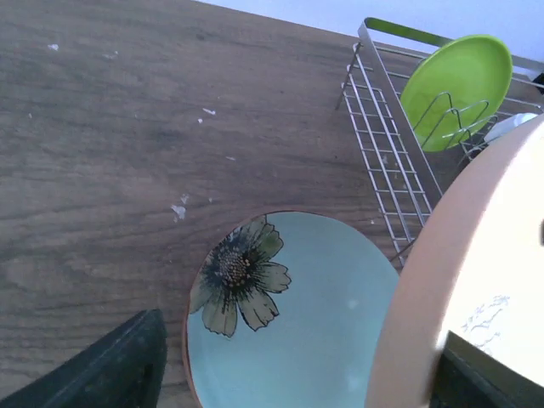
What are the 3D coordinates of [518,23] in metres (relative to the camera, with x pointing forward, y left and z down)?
(0.621, -0.457, -0.346)

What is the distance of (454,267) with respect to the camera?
0.232 feet

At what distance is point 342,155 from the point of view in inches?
16.50

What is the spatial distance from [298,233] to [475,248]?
23.0 cm

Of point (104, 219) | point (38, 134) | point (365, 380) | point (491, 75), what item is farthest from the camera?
point (491, 75)

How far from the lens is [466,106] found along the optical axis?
1.367ft

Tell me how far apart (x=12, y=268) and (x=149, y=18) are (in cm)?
36.3

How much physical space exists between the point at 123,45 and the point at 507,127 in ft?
1.730

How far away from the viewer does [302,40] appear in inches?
21.03

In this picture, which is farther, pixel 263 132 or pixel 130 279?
pixel 263 132

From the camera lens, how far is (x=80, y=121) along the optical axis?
1.080 feet

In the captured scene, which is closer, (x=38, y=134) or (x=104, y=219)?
(x=104, y=219)

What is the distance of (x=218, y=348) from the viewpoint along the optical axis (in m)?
0.234

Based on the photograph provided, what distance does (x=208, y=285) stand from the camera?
24.6 centimetres

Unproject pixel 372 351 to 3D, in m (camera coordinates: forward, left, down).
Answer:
(0.271, -0.080, 0.118)

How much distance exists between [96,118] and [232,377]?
0.917 feet

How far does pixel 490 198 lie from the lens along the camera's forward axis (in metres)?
0.073
